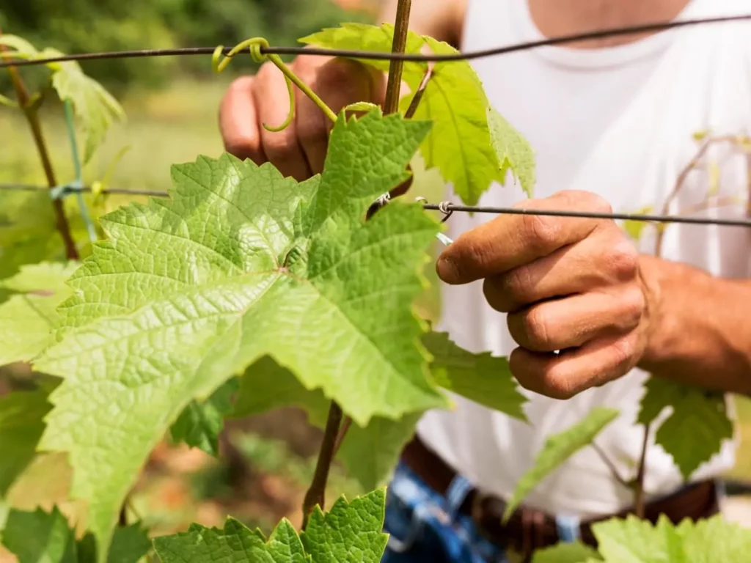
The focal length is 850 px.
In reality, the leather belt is 3 cm wide.
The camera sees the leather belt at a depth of 79 cm.
